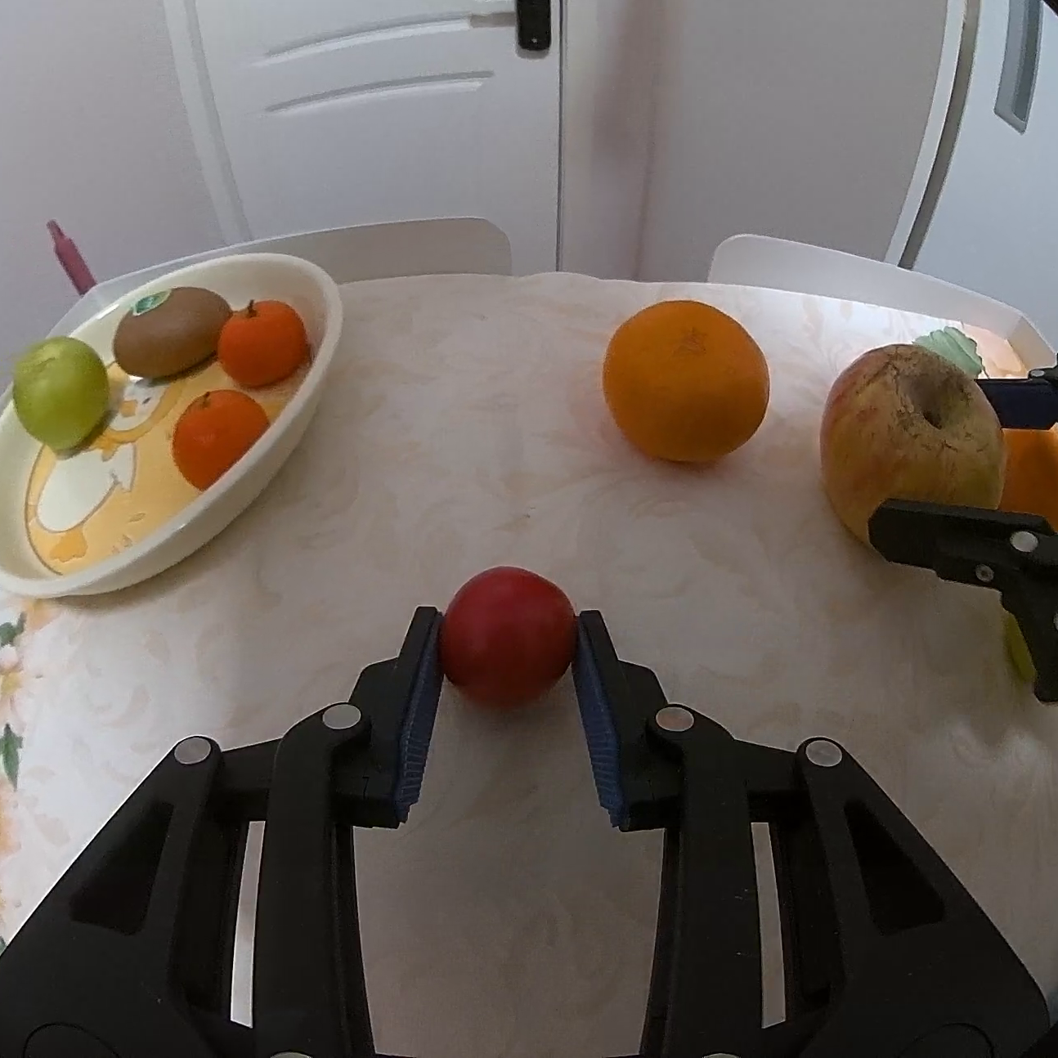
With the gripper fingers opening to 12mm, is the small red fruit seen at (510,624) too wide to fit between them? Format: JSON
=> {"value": true}
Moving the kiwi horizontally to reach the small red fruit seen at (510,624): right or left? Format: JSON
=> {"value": "right"}
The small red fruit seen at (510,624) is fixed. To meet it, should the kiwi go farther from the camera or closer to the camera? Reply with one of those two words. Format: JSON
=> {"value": "closer"}
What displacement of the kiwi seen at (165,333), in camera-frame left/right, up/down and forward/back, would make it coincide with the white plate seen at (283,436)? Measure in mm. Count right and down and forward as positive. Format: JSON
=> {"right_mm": 86, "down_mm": 55, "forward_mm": -38}
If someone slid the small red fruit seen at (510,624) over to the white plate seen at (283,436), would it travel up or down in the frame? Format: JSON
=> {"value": "up"}
